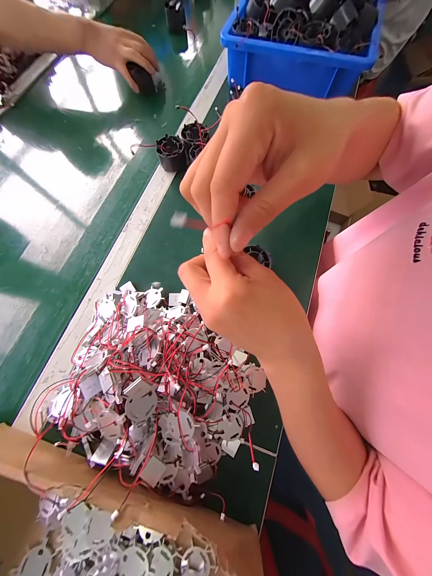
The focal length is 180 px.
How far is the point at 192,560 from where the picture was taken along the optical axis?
0.671ft

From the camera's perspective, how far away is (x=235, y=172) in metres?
0.098

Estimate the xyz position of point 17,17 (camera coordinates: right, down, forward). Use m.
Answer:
(-0.364, -0.497, 0.339)

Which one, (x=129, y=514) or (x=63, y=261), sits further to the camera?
(x=63, y=261)

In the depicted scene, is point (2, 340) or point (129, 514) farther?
point (2, 340)

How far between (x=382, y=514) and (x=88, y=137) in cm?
103.3

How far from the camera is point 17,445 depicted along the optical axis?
204 mm

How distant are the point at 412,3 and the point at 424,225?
1120 millimetres

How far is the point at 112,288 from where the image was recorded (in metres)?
0.297

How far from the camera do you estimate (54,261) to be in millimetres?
317

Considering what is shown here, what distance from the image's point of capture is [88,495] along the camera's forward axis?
6.44 inches

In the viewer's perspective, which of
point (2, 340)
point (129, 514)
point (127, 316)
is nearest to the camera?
point (129, 514)

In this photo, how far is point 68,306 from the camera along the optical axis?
295 mm

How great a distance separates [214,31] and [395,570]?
1.983m

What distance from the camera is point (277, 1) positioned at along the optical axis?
0.352 m

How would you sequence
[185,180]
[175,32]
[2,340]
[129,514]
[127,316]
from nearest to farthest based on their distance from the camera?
1. [185,180]
2. [129,514]
3. [127,316]
4. [2,340]
5. [175,32]

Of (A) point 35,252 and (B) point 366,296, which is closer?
(B) point 366,296

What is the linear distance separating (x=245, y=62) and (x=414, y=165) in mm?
386

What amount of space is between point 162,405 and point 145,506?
0.259 ft

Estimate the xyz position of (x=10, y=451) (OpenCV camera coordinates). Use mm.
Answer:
(-211, 168, 189)

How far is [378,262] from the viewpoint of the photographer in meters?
0.203

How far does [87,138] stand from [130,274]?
0.664 m

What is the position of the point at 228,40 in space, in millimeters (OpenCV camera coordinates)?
(23, -473, 353)
